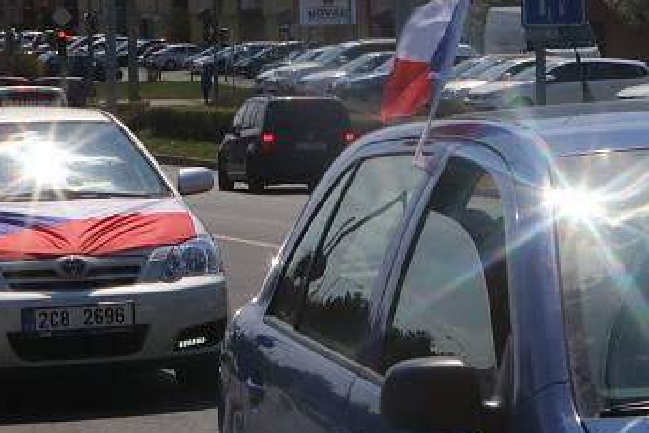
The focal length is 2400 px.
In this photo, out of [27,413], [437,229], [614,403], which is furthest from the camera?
[27,413]

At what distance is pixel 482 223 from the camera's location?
4.57 meters

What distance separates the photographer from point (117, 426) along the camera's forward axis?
11.6 metres

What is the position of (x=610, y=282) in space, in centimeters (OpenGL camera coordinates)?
(50, -11, -421)

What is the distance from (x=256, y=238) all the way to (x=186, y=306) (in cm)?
1268

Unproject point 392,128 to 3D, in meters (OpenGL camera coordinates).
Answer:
(0.16, 0.21, -5.63)

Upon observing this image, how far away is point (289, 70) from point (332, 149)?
105ft

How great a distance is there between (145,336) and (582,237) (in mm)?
7962

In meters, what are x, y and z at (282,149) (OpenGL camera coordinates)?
(-0.67, 1.08, -38.31)

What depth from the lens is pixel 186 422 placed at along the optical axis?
38.0 ft

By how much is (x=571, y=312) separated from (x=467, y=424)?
0.27 m

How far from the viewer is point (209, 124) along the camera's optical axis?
52.1 metres

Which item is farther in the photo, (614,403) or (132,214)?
(132,214)

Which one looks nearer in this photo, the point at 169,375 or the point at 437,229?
the point at 437,229

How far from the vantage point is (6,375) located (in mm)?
12091

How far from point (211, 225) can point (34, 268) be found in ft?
51.7

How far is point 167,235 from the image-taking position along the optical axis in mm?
12486

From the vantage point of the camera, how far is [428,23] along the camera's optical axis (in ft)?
25.2

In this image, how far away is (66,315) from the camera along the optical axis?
11991 millimetres

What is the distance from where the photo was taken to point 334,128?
38595 mm

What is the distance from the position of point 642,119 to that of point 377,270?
2.17ft

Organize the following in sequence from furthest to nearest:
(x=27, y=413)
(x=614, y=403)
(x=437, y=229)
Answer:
1. (x=27, y=413)
2. (x=437, y=229)
3. (x=614, y=403)
